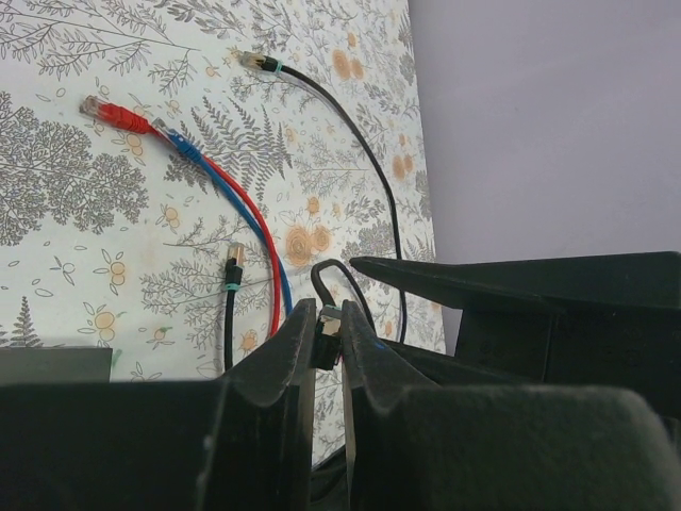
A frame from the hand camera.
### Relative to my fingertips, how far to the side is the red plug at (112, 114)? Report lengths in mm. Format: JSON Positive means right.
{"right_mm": -152}

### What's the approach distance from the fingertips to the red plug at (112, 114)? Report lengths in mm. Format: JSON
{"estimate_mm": 178}

